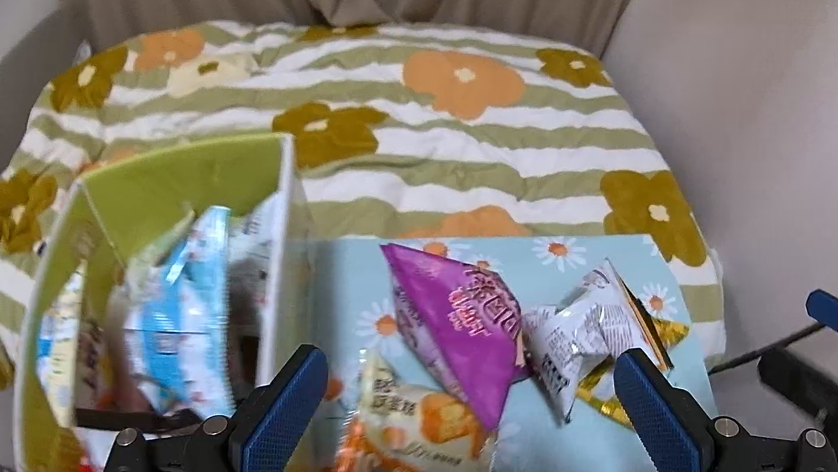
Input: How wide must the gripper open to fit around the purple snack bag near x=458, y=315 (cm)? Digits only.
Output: 8.1
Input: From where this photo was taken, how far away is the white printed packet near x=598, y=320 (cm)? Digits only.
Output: 25.1
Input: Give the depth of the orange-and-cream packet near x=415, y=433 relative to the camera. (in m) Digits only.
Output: 0.220
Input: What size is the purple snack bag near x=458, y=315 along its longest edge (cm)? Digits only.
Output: 12.1
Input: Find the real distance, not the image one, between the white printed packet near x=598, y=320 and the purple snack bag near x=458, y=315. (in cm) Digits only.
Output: 10.3
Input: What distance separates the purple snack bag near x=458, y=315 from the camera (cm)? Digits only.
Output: 23.6
